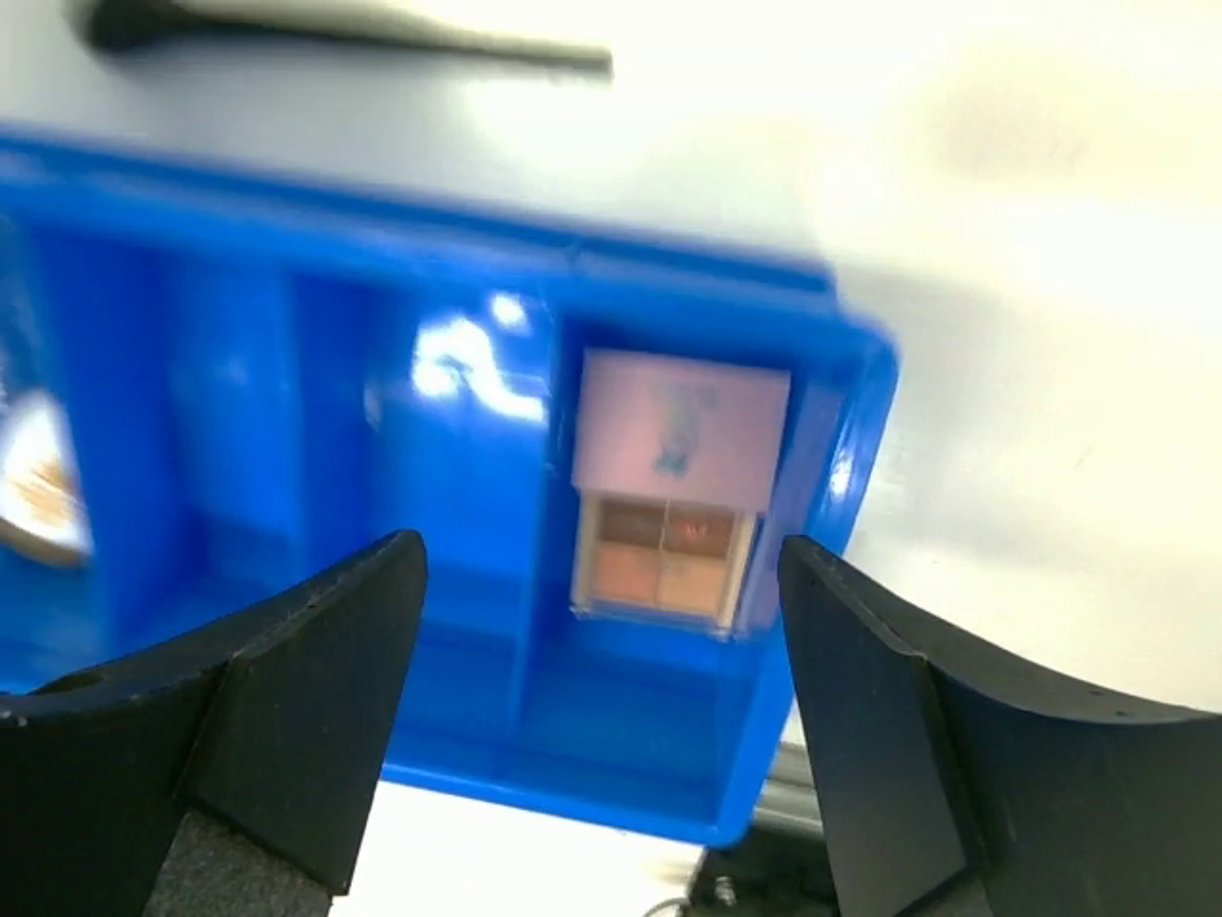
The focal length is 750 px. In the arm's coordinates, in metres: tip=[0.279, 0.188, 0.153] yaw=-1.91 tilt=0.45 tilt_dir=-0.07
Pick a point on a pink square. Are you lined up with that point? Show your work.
Pink square: at (673, 428)
Going straight down, the gripper lands at: (660, 358)
Error right in the picture ≈ 0.005 m
Error up in the picture ≈ -0.025 m
Picture right, in the arm's axes = (cos(yaw), sin(yaw)) = (cos(-1.91), sin(-1.91)) = (-0.333, -0.943)
Picture up, in the arm's axes = (-sin(yaw), cos(yaw)) = (0.943, -0.333)
Move = error right × picture right + error up × picture up = 0.005 × (-0.333, -0.943) + (-0.025) × (0.943, -0.333) = (-0.025, 0.004) m
New position = tip + move = (0.279, 0.188) + (-0.025, 0.004) = (0.254, 0.192) m
Length of the move = √((-0.025)² + 0.004²) = 0.025 m
Lined up (within 0.02 m)? 0.025 ≥ 0.02, so no
